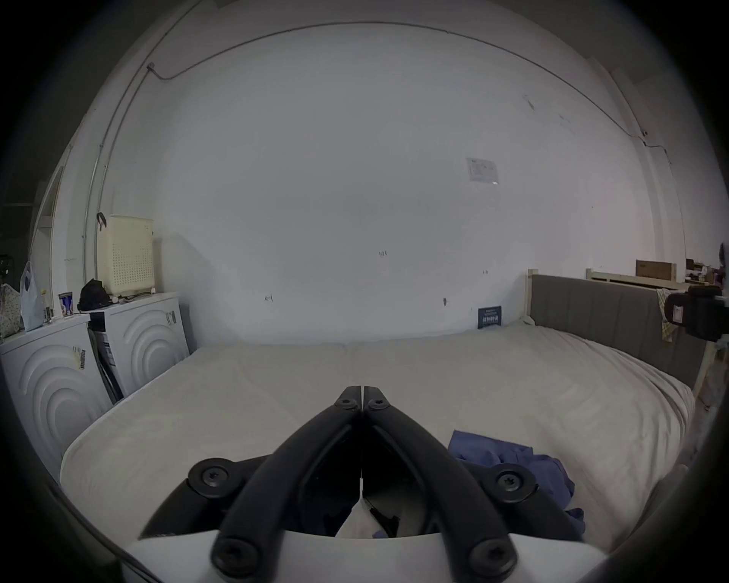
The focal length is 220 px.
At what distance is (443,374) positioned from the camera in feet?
2.282

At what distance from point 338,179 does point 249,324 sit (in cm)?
96.3

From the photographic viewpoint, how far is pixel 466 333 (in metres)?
1.092

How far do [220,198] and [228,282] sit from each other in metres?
0.525

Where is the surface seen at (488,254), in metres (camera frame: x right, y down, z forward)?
(0.730, -0.224, 1.137)

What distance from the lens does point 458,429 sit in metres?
0.425

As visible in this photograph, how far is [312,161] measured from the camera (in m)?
1.040

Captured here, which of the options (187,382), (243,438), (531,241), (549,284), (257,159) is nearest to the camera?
(243,438)

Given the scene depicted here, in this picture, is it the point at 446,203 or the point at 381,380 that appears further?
the point at 446,203

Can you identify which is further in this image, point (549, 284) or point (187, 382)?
point (549, 284)

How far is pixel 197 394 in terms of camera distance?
1.808ft

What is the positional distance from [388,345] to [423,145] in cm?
114.0

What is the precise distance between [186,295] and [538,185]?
2528mm

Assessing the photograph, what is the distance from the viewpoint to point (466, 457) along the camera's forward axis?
0.326 meters

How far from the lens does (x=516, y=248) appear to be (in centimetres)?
113.8

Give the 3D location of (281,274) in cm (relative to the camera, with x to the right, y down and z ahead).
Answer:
(-45.0, -9.6, 111.3)

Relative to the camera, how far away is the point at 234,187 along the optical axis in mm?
1039

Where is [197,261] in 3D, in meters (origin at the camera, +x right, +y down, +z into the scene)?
(-1.050, -0.195, 1.086)

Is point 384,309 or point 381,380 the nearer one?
point 381,380

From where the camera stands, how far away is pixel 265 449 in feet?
1.238

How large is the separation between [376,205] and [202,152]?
1260mm

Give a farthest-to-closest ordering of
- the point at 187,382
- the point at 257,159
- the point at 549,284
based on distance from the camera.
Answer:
1. the point at 257,159
2. the point at 549,284
3. the point at 187,382

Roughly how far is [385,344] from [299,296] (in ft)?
1.699
